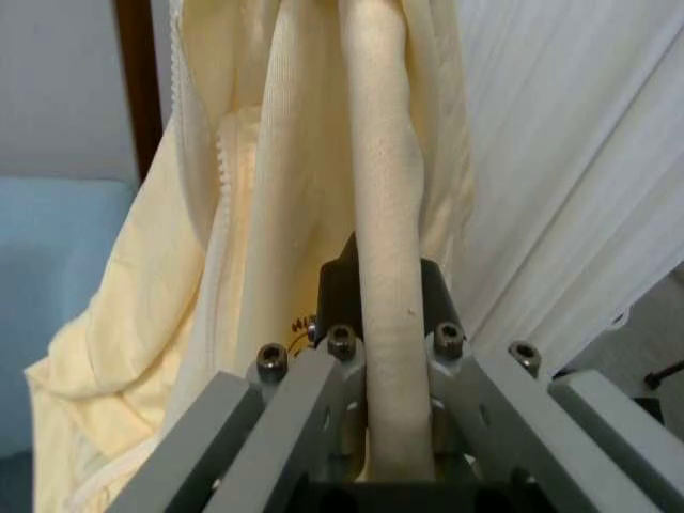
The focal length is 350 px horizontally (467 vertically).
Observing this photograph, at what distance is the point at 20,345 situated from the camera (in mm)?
535

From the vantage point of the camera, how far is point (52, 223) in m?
0.521

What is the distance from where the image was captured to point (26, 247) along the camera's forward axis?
0.498m

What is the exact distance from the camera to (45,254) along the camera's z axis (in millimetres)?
506

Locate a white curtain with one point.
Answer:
(556, 182)

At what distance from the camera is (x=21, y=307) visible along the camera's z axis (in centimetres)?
50.8
